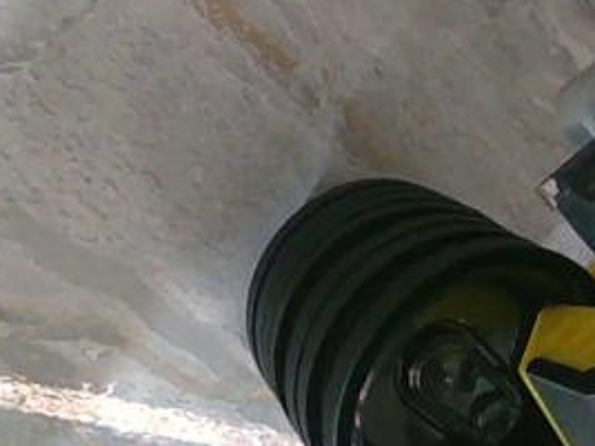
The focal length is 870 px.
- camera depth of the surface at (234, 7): 0.29 meters
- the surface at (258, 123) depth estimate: 0.30 meters
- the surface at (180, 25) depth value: 0.29 meters
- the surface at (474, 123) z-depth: 0.33 meters
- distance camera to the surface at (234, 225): 0.31 meters
